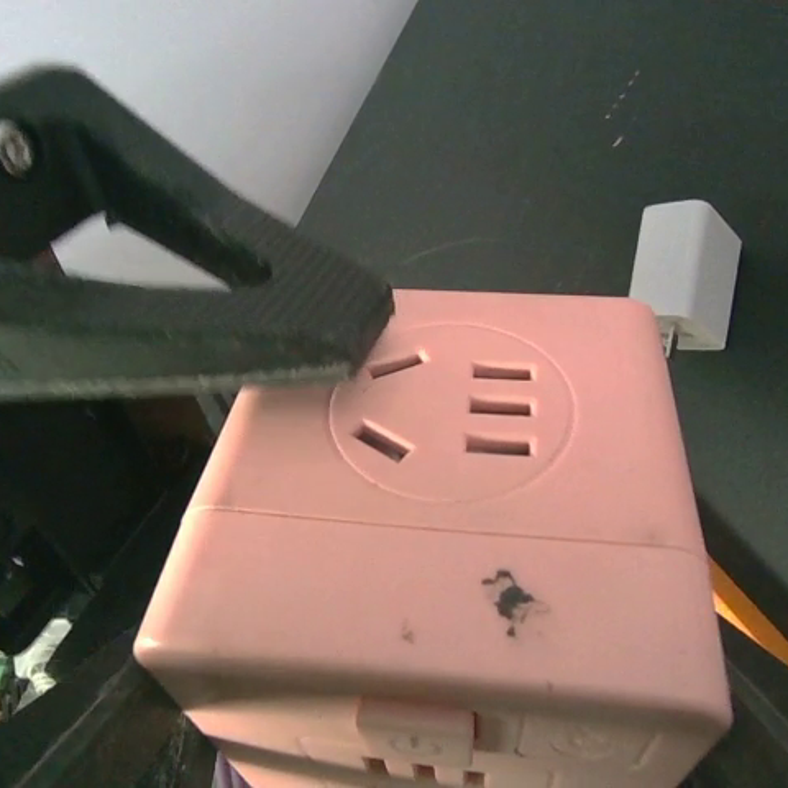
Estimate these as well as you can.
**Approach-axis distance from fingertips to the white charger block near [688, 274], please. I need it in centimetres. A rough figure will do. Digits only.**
18

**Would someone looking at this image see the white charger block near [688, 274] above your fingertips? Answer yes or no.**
Yes

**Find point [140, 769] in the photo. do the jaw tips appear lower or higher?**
Higher

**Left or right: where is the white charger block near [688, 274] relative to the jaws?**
right

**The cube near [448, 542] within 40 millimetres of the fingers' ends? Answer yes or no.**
Yes

